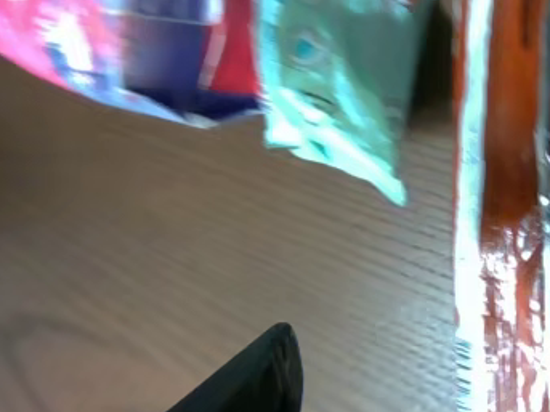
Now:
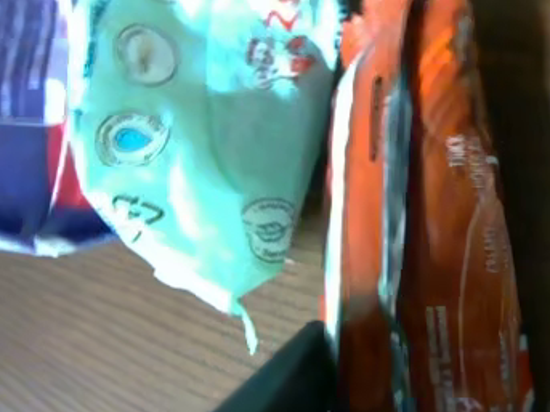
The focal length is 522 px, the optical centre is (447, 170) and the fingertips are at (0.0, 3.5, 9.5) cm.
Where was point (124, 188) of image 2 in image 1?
[305, 86]
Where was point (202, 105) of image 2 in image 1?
[344, 23]
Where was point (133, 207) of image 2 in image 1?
[316, 100]
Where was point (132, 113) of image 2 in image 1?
[302, 27]
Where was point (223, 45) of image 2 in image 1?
out of view
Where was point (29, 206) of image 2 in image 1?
[188, 87]
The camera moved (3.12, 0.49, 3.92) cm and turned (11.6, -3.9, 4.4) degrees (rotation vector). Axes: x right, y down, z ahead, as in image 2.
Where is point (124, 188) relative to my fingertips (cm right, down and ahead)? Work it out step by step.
In image 1: (305, 86)
Lens distortion: small
Corrected for the turn = (305, 86) rotated by (-11.6, 3.9, -4.4) degrees = (342, 202)
Parallax in x = 342 - 124 = 218 px
Pixels from centre = 342 - 447 = -105 px
Depth = (focal length * move right - pixels from centre * move ahead) / parallax = (522 * 3.12 - (-105) * 3.92) / 218 = (1628.64 - (-411.6)) / 218 = 2040.24 / 218 = 9.4 cm
Right of the camera = (x - centre x) * depth / focal length = (124 - 447) * 9.4 / 522 = -5.8 cm
Down from the camera = (y - centre y) * depth / focal length = (188 - 170) * 9.4 / 522 = 0.3 cm
From the fingertips = (right, down, depth) - fingertips = (-5.8, 0.3, 9.4) - (0.0, 3.5, 9.5) = (-5.8, -3.2, -0.1) cm
Between the fingers? no
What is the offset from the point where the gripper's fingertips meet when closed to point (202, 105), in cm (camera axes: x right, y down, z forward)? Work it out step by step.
In image 1: (344, 23)
Lens distortion: small
Corrected for the turn = (344, 23) rotated by (-11.6, 3.9, -4.4) degrees = (377, 140)
Parallax in x = 377 - 202 = 175 px
Pixels from centre = 377 - 447 = -70 px
Depth = (focal length * move right - pixels from centre * move ahead) / parallax = (522 * 3.12 - (-70) * 3.92) / 175 = (1628.64 - (-274.4)) / 175 = 1903.04 / 175 = 10.9 cm
Right of the camera = (x - centre x) * depth / focal length = (202 - 447) * 10.9 / 522 = -5.1 cm
Down from the camera = (y - centre y) * depth / focal length = (105 - 170) * 10.9 / 522 = -1.4 cm
From the fingertips = (right, down, depth) - fingertips = (-5.1, -1.4, 10.9) - (0.0, 3.5, 9.5) = (-5.1, -4.9, 1.4) cm
Between the fingers? no
